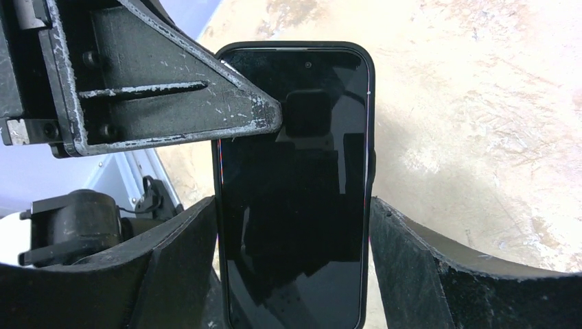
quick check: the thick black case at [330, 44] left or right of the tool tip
Right.
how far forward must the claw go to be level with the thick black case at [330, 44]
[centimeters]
4.8 centimeters.
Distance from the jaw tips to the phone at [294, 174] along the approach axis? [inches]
0.5 inches.
